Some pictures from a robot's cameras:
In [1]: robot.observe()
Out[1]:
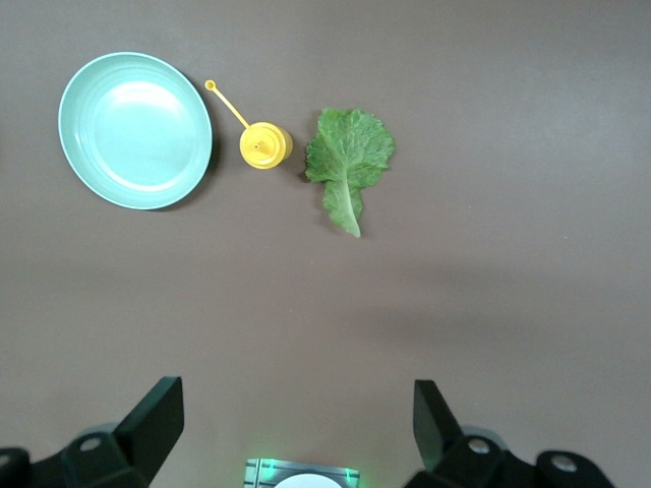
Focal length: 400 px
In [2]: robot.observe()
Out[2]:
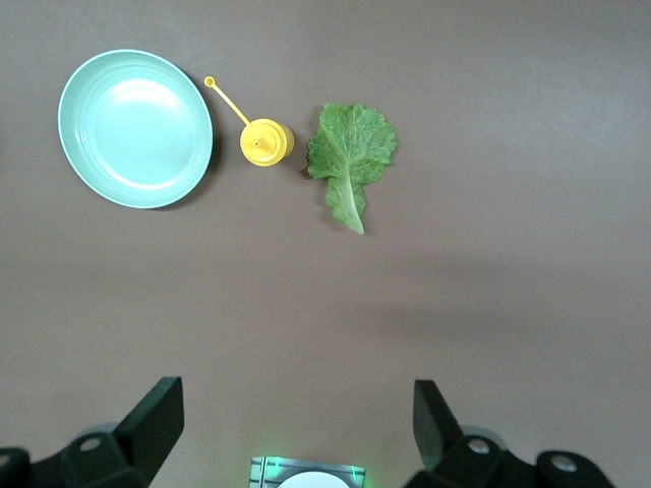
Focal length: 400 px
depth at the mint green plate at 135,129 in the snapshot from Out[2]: 526 mm.
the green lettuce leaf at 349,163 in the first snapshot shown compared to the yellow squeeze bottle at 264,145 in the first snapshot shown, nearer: The yellow squeeze bottle.
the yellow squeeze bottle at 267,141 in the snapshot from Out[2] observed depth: 390 mm.
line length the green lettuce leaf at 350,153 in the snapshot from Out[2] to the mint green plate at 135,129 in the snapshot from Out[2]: 290 mm.
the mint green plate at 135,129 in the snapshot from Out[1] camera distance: 530 mm.
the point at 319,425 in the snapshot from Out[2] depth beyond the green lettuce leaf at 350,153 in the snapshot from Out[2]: 135 mm.
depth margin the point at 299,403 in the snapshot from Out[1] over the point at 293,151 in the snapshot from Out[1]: 98 mm.
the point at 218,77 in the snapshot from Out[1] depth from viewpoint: 521 mm.
